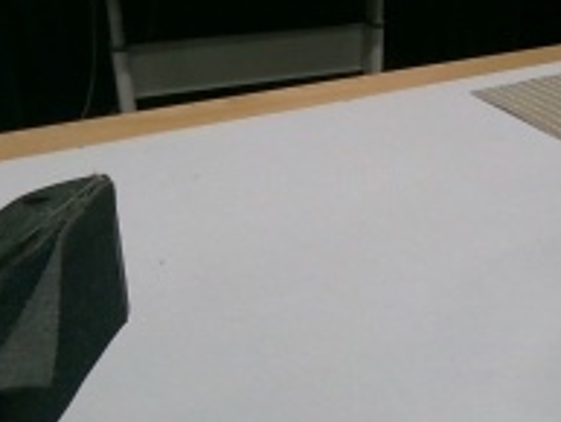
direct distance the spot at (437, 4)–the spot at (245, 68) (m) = 0.68
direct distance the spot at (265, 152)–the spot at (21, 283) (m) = 0.36
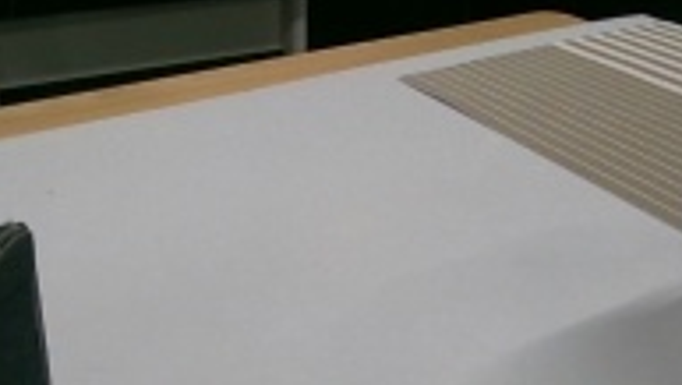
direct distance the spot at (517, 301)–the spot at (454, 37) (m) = 0.39
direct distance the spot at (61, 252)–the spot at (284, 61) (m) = 0.30
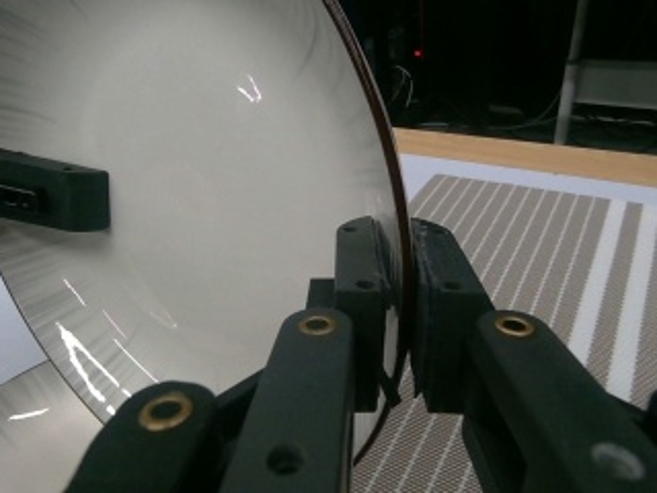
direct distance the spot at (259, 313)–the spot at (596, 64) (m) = 1.65
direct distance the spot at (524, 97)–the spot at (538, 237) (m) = 1.49
